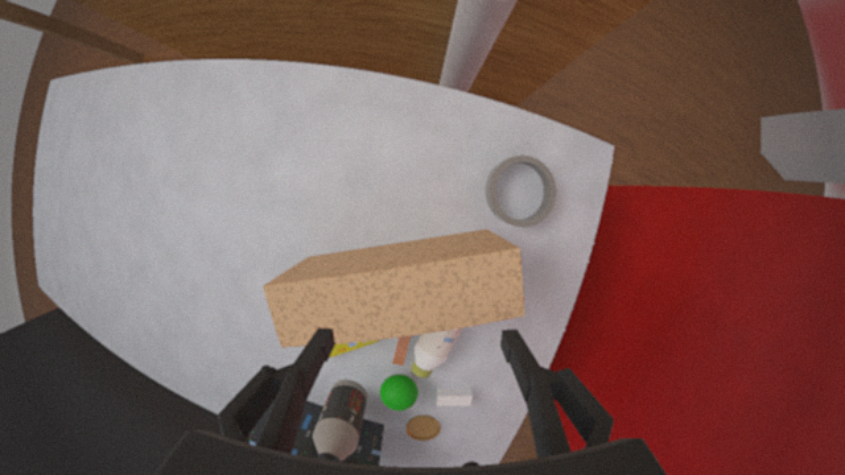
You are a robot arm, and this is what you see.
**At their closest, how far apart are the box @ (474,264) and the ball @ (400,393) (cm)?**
11.9 cm

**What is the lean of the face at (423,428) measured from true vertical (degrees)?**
90 degrees

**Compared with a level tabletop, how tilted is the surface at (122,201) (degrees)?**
0 degrees

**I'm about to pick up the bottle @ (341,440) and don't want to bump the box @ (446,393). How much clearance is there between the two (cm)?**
10.9 cm

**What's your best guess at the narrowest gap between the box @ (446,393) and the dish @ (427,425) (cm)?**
3.8 cm

